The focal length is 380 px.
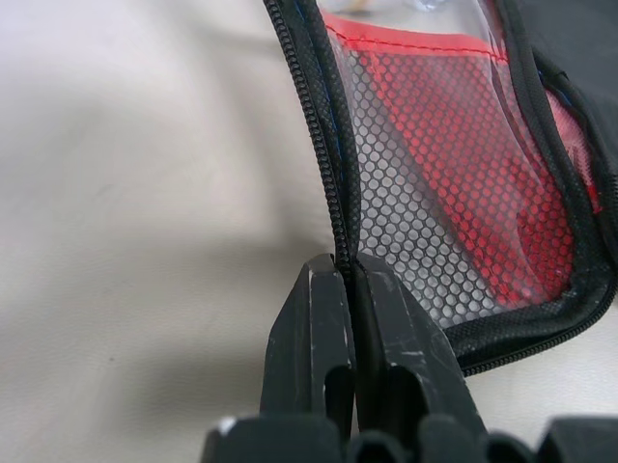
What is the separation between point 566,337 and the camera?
115 millimetres

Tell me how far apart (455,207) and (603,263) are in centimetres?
5.5

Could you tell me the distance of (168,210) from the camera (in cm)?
11.5

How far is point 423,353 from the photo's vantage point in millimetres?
63

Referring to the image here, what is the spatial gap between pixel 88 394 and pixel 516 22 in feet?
0.650

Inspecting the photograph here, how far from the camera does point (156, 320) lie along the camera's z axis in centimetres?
10.3

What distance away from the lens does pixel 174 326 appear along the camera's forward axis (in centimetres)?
10.3

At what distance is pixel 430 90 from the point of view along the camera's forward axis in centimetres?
13.6

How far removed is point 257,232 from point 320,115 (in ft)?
0.147

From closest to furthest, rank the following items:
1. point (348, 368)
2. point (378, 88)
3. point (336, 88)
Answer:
point (348, 368)
point (336, 88)
point (378, 88)

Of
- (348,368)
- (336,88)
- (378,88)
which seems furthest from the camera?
(378,88)

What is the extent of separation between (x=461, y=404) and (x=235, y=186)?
9.0 centimetres

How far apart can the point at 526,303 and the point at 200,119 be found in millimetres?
121

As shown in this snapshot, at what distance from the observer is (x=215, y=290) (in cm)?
10.9

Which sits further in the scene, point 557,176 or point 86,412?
point 557,176

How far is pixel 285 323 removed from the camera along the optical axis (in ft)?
0.230

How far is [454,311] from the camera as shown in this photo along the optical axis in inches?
4.25

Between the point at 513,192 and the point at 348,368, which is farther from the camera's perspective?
the point at 513,192

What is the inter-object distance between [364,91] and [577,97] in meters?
0.093

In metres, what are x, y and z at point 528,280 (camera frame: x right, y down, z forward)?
(0.070, 0.015, 0.119)

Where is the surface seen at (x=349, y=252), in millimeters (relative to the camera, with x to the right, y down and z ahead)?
(9, 4, 87)

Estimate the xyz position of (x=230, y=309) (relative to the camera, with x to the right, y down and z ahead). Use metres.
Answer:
(-0.022, 0.021, 0.108)
